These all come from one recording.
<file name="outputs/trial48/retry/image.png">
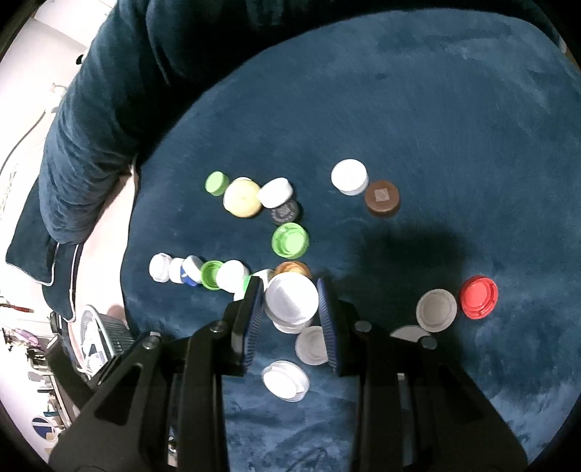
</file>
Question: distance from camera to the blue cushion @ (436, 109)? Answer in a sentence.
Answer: Along the camera's viewing axis, the blue cushion @ (436, 109) is 16.4 cm out.

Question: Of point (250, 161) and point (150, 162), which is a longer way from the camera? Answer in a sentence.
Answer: Comparing point (250, 161) with point (150, 162), the object at greater depth is point (150, 162).

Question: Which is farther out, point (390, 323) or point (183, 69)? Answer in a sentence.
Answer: Of the pair point (390, 323) and point (183, 69), the one farther out is point (183, 69).

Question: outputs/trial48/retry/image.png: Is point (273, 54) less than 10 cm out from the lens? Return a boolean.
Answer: false

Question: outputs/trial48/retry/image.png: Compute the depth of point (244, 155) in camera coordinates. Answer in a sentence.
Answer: The distance between the camera and point (244, 155) comes out to 26.5 cm.

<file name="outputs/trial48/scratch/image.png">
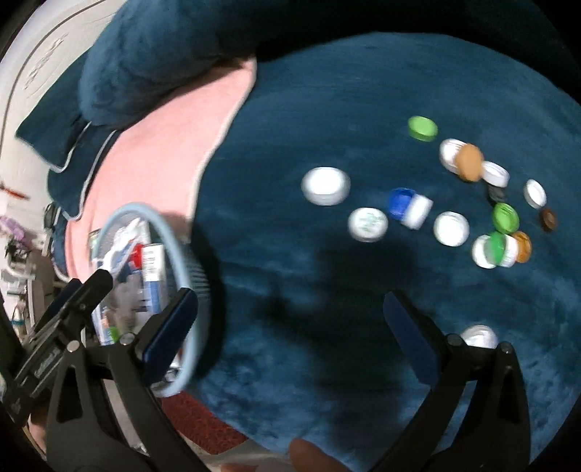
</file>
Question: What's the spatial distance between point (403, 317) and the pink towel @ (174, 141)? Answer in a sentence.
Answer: The pink towel @ (174, 141) lies at a distance from point (403, 317) of about 42.9 cm.

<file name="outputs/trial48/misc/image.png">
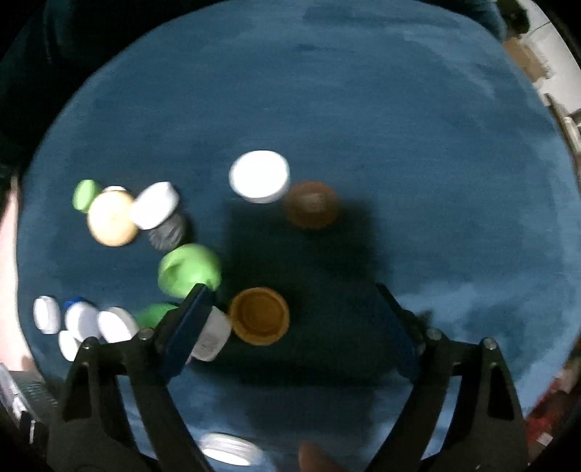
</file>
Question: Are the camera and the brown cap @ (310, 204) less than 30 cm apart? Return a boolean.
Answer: true

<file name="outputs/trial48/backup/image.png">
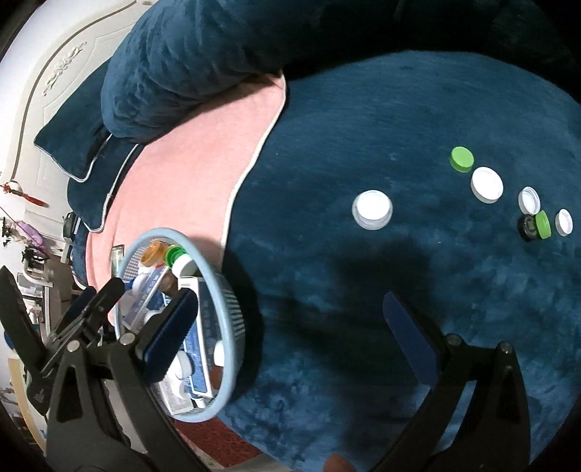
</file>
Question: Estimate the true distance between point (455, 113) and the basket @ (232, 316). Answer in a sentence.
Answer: The direct distance between point (455, 113) and the basket @ (232, 316) works out to 36.3 cm.

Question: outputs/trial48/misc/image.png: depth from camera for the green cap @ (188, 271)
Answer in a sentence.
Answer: The distance between the camera and the green cap @ (188, 271) comes out to 12.3 cm.

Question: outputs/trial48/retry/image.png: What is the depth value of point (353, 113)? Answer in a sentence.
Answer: Judging by eye, point (353, 113) is 20.7 cm from the camera.

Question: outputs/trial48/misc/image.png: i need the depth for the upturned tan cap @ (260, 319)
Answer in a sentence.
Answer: From where the picture was taken, the upturned tan cap @ (260, 319) is about 12.4 cm away.

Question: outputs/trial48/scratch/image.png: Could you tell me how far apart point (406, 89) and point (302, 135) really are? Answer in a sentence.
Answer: distance from point (406, 89) to point (302, 135) is roughly 16.1 cm

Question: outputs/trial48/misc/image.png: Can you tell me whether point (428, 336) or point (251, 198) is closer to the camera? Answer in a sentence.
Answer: Between point (428, 336) and point (251, 198), the one closer to the camera is point (428, 336).

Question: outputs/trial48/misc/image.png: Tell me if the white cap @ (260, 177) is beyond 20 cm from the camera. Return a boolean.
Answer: false

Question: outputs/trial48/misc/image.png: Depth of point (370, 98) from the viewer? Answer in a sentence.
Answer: Measured from the camera, point (370, 98) is 15.3 cm away.

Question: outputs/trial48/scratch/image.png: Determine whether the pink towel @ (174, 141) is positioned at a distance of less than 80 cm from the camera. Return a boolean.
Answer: true

